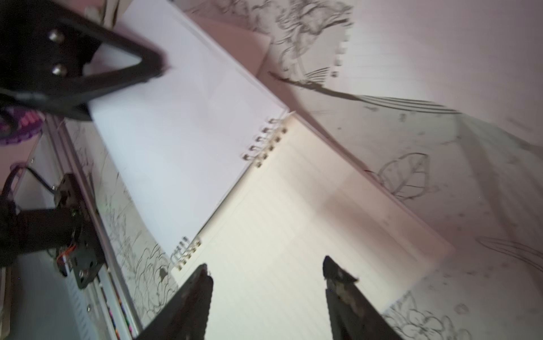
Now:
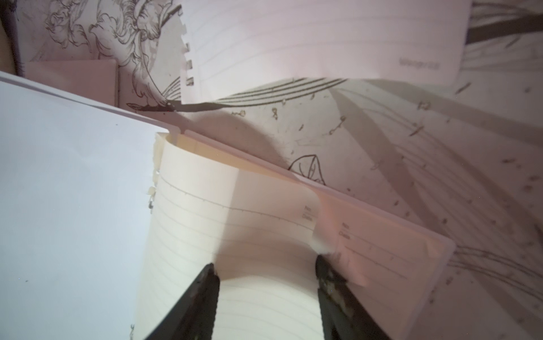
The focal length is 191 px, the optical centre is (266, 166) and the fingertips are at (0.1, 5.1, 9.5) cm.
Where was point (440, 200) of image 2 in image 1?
[516, 211]
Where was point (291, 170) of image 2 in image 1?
[402, 160]
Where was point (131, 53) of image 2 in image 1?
[287, 37]
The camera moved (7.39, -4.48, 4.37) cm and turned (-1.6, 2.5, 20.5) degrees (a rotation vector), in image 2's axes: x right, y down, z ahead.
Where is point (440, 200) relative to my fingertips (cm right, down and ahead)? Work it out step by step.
Same point in image 1: (516, 211)
Lens distortion: small
With the camera's turn undone = (516, 211) rotated by (1.6, -2.5, -20.5) degrees = (494, 119)
Parallax in y = 119 - 200 = -81 px
Pixels from centre = 119 - 166 = -47 px
Depth = (focal length · move down - pixels from centre · move ahead) / parallax = (191 · (-4.48) - (-47) · 4.37) / (-81) = (-855.68 - (-205.39)) / (-81) = -650.29 / (-81) = 8.0 cm
Right of the camera ≈ 7.4 cm
Down from the camera ≈ 1.3 cm
Offset = (right, down, depth) - fingertips = (7.4, 1.3, 8.0) - (0.1, 5.1, 9.5) = (7.3, -3.8, -1.5) cm
Would closing now pinch that exact spot? no
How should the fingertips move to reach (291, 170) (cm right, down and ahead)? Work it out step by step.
Same point in image 1: (402, 160)
Lens distortion: small
With the camera's turn undone = (402, 160) rotated by (1.6, -2.5, -20.5) degrees = (379, 110)
Parallax in x = 379 - 291 = 88 px
Pixels from centre = 379 - 266 = 113 px
Depth = (focal length · move right - pixels from centre · move ahead) / parallax = (191 · 7.39 - 113 · 4.37) / 88 = (1411.49 - 493.81) / 88 = 917.68 / 88 = 10.4 cm
Right of the camera = (x - centre x) · depth / focal length = (291 - 266) · 10.4 / 191 = 1.4 cm
Down from the camera = (y - centre y) · depth / focal length = (170 - 166) · 10.4 / 191 = 0.2 cm
Offset = (right, down, depth) - fingertips = (1.4, 0.2, 10.4) - (0.1, 5.1, 9.5) = (1.3, -4.9, 0.9) cm
Would closing now pinch that exact spot? no
